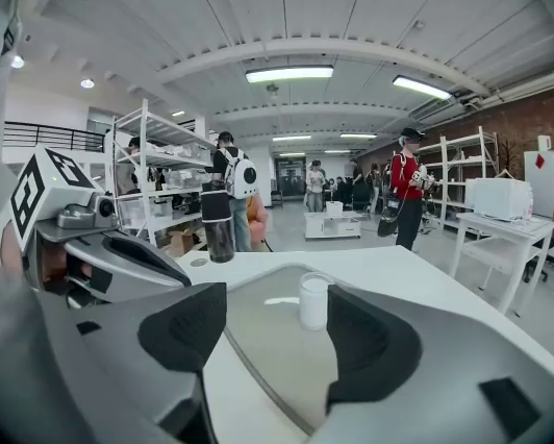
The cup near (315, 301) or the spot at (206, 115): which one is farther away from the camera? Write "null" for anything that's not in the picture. The spot at (206, 115).
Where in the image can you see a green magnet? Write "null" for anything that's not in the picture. null
